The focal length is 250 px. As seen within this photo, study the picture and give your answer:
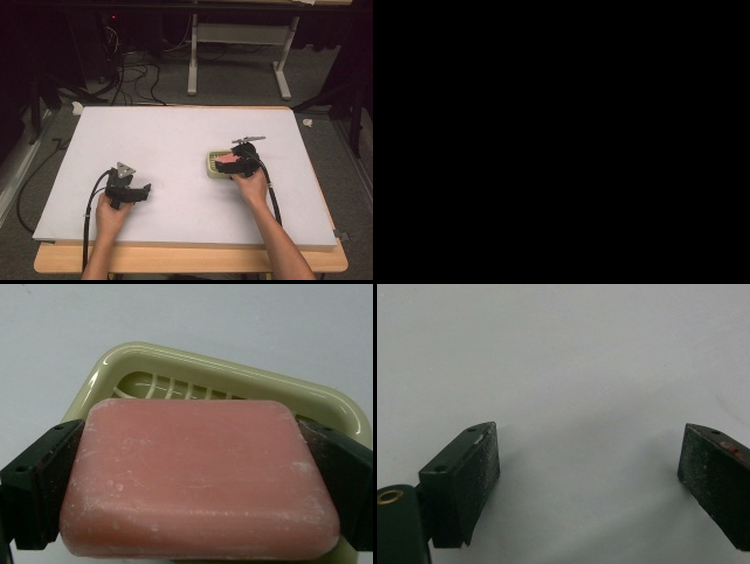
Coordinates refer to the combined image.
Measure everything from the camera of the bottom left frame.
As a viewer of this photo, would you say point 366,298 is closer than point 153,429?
No

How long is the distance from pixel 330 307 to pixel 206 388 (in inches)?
4.29

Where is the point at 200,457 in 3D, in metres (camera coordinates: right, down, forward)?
(0.004, 0.009, 0.072)

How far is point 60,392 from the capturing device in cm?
15.7

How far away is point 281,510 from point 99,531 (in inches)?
1.75

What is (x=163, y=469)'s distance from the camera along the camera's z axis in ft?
0.225

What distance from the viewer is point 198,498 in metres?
0.064

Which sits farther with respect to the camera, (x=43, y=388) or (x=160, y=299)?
(x=160, y=299)

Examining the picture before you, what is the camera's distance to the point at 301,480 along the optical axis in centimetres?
6.9

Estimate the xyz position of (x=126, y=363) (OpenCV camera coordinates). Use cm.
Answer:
(-3.1, -3.1, 12.8)

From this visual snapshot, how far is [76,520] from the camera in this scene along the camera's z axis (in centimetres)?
6.0

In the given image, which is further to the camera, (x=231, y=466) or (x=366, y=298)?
(x=366, y=298)

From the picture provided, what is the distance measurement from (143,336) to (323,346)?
113 mm

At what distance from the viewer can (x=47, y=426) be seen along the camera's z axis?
147mm

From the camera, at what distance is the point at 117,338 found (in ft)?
0.565

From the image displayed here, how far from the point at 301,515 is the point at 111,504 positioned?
0.152ft

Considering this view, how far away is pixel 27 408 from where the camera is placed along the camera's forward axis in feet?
0.504
